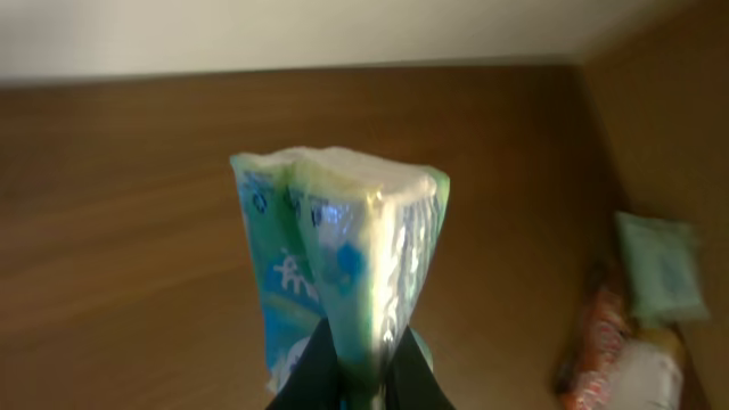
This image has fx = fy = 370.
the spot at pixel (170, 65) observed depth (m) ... 0.272
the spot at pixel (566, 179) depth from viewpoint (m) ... 0.470
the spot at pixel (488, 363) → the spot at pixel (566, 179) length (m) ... 0.264
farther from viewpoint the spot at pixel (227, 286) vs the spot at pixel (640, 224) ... spot at pixel (640, 224)
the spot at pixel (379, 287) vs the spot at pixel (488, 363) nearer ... spot at pixel (379, 287)
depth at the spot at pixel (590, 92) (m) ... 0.530
